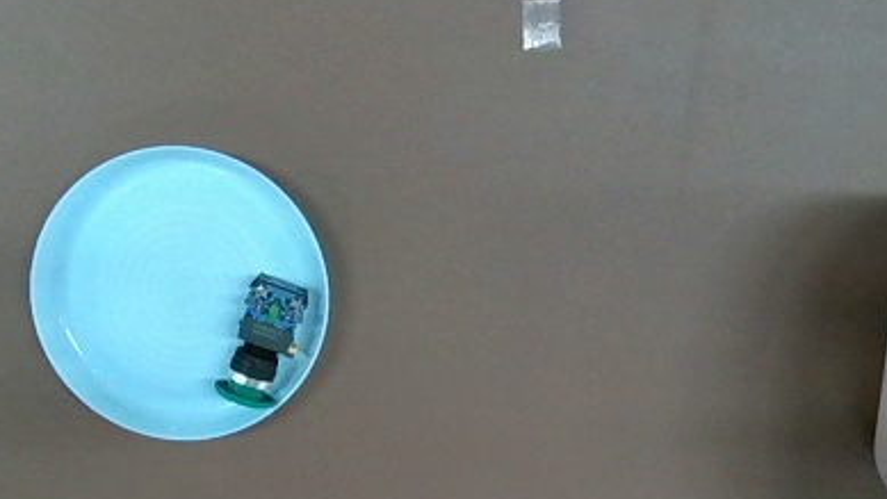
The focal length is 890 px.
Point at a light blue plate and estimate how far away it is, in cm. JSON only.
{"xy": [151, 251], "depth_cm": 55.3}
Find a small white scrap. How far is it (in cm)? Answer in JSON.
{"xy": [541, 12], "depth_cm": 52.5}
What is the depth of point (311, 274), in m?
0.551
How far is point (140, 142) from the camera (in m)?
0.544
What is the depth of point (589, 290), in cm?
55.6
